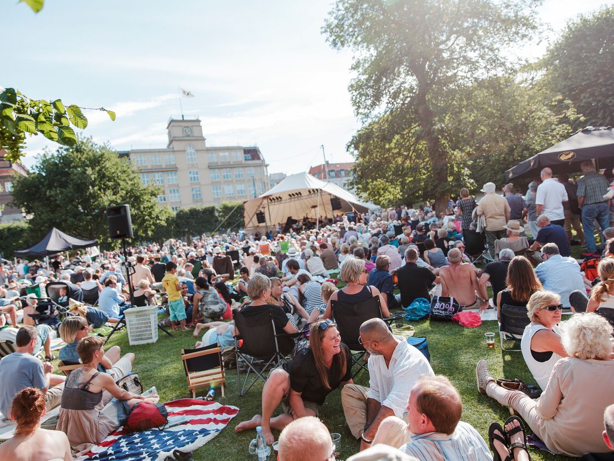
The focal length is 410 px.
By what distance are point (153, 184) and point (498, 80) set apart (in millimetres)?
22647

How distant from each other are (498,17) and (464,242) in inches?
411

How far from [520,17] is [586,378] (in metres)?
16.7

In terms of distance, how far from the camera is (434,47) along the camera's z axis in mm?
15180

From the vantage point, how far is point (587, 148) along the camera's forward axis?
26.5ft

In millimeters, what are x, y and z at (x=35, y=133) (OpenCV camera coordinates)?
(-1782, -633, 2665)

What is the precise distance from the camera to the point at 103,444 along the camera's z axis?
11.9 ft

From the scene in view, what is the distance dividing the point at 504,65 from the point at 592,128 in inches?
307

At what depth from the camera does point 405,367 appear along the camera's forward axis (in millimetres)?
2820

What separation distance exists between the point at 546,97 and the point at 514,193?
11032 millimetres

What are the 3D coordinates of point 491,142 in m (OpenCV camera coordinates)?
(6.92, -3.28, 15.72)

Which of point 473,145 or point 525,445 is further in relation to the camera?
point 473,145

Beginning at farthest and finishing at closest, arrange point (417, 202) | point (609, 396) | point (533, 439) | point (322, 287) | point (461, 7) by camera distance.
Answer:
point (417, 202) → point (461, 7) → point (322, 287) → point (533, 439) → point (609, 396)

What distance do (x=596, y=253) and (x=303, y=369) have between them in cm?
682

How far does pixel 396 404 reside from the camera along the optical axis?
2.76m

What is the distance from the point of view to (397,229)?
13.5 metres

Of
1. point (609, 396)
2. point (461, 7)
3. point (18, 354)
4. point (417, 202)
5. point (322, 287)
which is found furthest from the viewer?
point (417, 202)

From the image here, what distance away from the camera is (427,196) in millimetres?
17063

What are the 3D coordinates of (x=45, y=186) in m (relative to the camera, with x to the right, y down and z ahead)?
(-16.18, -2.73, 25.12)

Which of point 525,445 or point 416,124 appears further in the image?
point 416,124

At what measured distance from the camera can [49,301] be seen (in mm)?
8766

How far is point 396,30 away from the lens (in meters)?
15.1

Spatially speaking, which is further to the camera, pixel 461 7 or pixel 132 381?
pixel 461 7
